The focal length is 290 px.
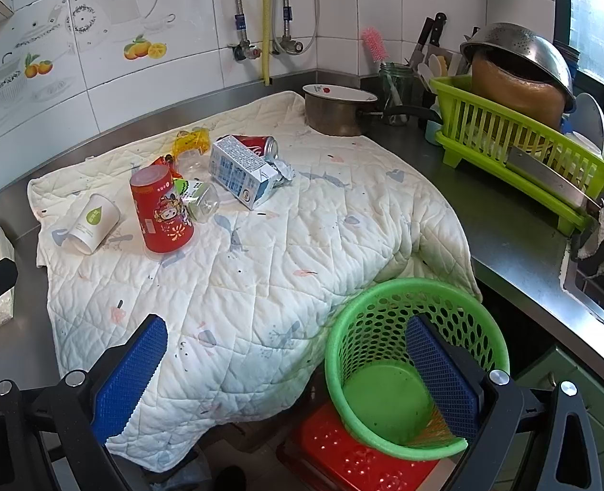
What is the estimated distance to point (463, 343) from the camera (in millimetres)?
417

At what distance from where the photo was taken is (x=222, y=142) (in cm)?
42.5

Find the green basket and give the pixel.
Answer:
[408,364]

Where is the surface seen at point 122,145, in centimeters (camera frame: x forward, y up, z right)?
(53.3, 21.8, -39.3)

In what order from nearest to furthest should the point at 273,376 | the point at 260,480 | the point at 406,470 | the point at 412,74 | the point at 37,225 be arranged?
the point at 273,376 → the point at 406,470 → the point at 37,225 → the point at 412,74 → the point at 260,480

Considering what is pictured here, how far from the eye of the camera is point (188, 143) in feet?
1.882

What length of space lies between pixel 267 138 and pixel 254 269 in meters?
0.266

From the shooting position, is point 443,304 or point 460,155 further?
point 460,155

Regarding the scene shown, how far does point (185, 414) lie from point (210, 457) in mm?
739

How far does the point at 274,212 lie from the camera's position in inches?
17.74

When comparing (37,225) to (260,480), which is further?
(260,480)

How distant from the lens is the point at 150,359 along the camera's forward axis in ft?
0.299

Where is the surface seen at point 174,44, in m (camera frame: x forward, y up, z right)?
(0.499, 0.449, -0.280)

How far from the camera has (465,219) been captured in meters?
0.444

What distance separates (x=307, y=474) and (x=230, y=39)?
1.103 metres

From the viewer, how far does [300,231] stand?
0.417m

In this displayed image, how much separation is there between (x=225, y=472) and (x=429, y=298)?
32.66 inches

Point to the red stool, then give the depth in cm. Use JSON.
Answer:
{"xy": [360, 467], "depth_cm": 43.1}

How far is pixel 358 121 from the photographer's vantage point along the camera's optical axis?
630mm
